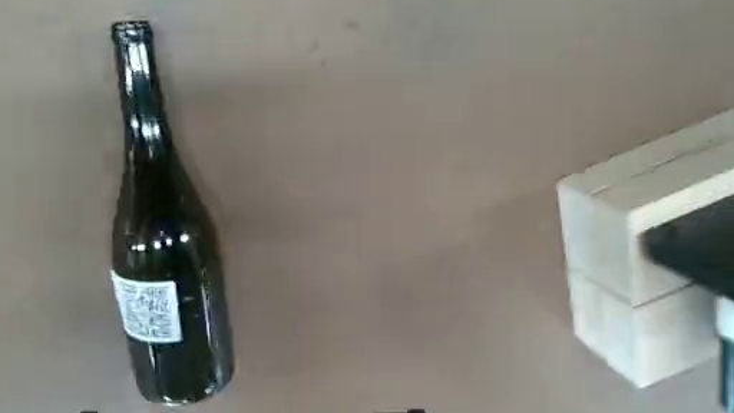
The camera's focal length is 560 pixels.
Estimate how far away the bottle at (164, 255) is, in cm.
42.2
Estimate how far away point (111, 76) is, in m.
0.42
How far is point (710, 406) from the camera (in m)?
0.72
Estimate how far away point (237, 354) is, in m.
0.54
